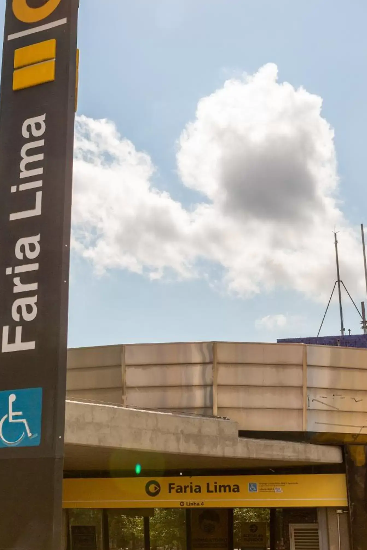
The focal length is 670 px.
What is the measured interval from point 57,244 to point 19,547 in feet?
10.1

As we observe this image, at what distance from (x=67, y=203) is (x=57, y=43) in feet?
6.69

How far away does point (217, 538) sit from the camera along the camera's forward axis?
20.3 m

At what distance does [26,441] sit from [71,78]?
4.10 metres

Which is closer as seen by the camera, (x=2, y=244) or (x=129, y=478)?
(x=2, y=244)

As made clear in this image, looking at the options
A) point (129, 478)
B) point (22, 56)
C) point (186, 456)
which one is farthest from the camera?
point (129, 478)

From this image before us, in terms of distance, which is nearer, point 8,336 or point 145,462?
point 8,336

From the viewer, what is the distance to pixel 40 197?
741 cm

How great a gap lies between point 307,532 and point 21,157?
11187 millimetres

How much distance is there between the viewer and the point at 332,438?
1349cm

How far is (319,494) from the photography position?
12.7m

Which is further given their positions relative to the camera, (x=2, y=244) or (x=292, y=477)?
(x=292, y=477)

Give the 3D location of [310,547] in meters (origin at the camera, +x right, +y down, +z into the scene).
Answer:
(2.82, 6.07, 14.98)

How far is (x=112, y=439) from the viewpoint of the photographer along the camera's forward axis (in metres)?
9.43

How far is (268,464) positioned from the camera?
12.7 metres

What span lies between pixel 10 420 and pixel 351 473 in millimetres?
8155

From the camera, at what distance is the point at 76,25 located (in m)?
7.96

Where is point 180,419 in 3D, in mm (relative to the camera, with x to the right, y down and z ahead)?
(-50, 2297, 10642)

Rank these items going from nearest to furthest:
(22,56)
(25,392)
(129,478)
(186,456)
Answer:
(25,392) < (22,56) < (186,456) < (129,478)

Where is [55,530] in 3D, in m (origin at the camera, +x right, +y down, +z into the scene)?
(-1.23, 2.45, 6.35)

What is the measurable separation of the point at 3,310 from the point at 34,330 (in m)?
0.48

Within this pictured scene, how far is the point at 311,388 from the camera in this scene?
14.2 meters

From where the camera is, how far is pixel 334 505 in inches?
496
